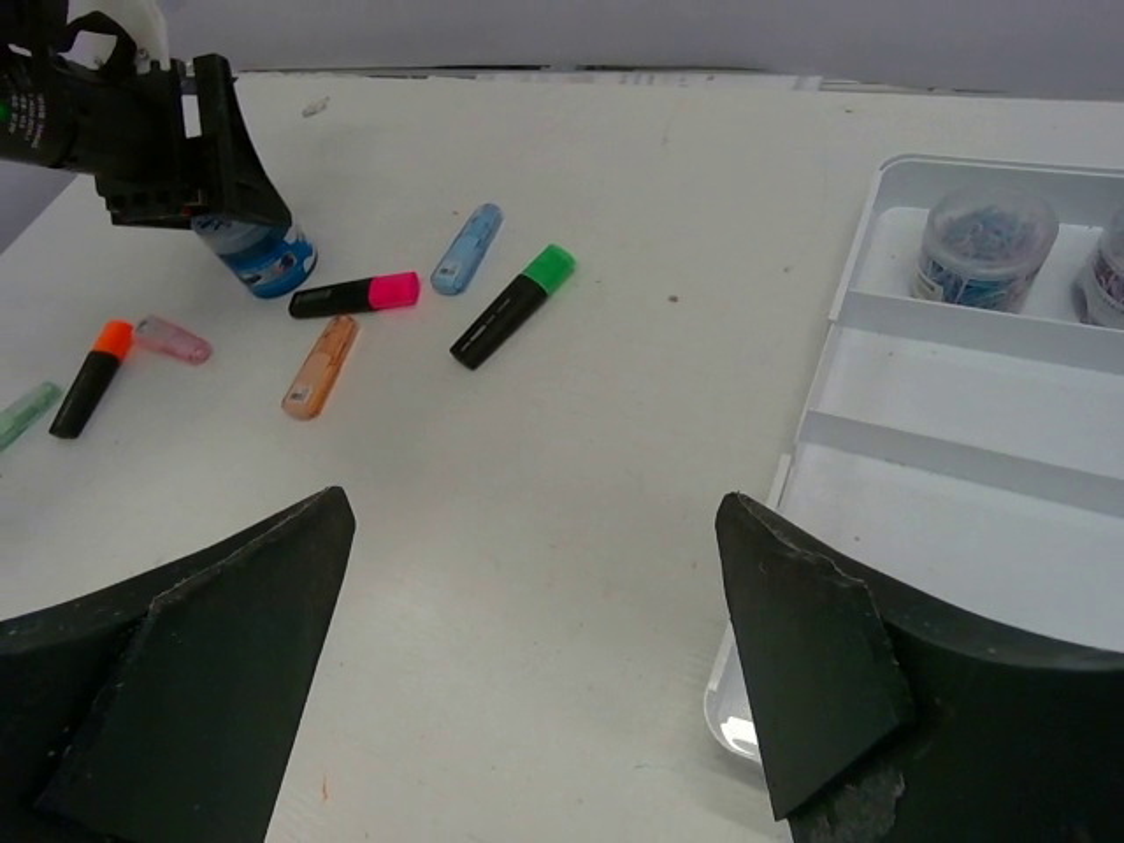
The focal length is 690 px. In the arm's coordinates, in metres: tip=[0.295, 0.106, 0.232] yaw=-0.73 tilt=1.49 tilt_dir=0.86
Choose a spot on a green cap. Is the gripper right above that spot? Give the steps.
Green cap: pixel (555, 264)
Spot straight below the gripper: (664, 717)
Offset right in the picture ≈ -0.048 m
Offset up in the picture ≈ 0.290 m
Picture right, in the arm's axes = (cos(yaw), sin(yaw)) = (cos(-0.73), sin(-0.73)) = (0.745, -0.667)
Picture up, in the arm's axes = (-sin(yaw), cos(yaw)) = (0.667, 0.745)
Move = offset right * picture right + offset up * picture up = -0.048 * (0.745, -0.667) + 0.290 * (0.667, 0.745) = (0.158, 0.248) m
Target = tip + move = (0.295, 0.106) + (0.158, 0.248) = (0.453, 0.354) m
Length of the move = sqrt(0.158^2 + 0.248^2) = 0.294 m
Lined up (within 0.02 m)? 0.294 >= 0.02, so no
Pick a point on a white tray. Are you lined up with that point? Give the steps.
White tray: pixel (958, 457)
Spot straight below the gripper: (664, 717)
Offset right in the picture ≈ 0.152 m
Offset up in the picture ≈ 0.103 m
Picture right, in the arm's axes = (cos(yaw), sin(yaw)) = (cos(-0.73), sin(-0.73)) = (0.745, -0.667)
Picture up, in the arm's axes = (-sin(yaw), cos(yaw)) = (0.667, 0.745)
Move = offset right * picture right + offset up * picture up = 0.152 * (0.745, -0.667) + 0.103 * (0.667, 0.745) = (0.182, -0.025) m
Target = tip + move = (0.295, 0.106) + (0.182, -0.025) = (0.477, 0.081) m
Length of the move = sqrt(0.182^2 + (-0.025)^2) = 0.184 m
Lined up (within 0.02 m)? 0.184 >= 0.02, so no
